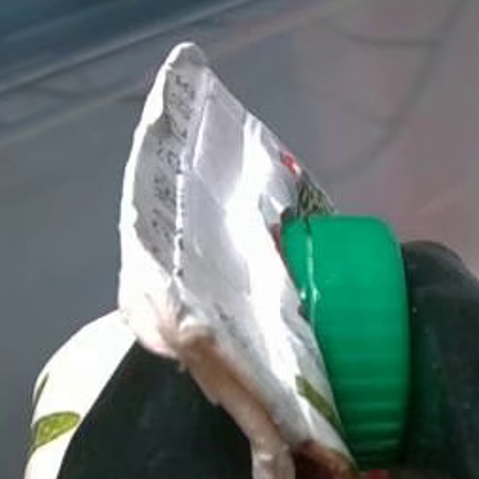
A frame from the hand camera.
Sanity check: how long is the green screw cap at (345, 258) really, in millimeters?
23 millimeters
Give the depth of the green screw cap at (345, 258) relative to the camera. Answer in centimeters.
7.7 centimeters
